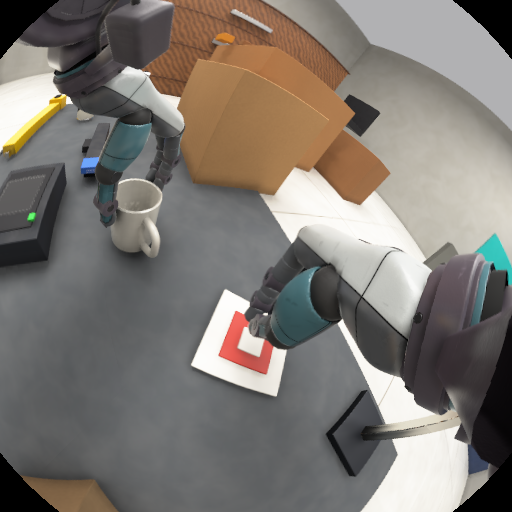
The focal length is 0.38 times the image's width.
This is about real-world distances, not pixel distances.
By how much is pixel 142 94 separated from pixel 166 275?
240 millimetres

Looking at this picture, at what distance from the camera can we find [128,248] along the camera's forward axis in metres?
0.24

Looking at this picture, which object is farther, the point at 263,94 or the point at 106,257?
the point at 263,94

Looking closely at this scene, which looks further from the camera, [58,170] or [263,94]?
[263,94]

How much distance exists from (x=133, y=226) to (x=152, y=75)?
1367 millimetres

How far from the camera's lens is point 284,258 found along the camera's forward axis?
17.0 centimetres

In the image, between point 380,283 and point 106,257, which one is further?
point 106,257

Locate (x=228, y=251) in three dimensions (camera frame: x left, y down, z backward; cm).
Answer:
(5.2, -0.8, -36.3)

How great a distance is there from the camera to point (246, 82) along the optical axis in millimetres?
265

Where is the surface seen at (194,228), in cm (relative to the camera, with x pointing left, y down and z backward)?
(11.7, -5.2, -35.5)

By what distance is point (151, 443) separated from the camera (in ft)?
0.41

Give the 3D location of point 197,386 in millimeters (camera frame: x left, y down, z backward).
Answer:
(74, 165, -200)

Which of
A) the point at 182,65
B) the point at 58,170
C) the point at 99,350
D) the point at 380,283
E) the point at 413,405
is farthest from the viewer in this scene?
the point at 182,65

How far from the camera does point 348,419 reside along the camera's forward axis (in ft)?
0.76

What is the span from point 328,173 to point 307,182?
1.120 feet

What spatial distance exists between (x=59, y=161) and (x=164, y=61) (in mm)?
1126

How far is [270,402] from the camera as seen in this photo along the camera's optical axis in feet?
0.74

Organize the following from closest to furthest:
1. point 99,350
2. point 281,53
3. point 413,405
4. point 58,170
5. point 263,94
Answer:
point 99,350
point 58,170
point 263,94
point 413,405
point 281,53

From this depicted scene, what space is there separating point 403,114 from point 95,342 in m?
4.10

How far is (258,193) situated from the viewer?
553 millimetres

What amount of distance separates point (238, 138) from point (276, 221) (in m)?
0.23

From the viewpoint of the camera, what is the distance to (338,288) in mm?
84

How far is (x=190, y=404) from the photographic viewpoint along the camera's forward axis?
0.593 feet
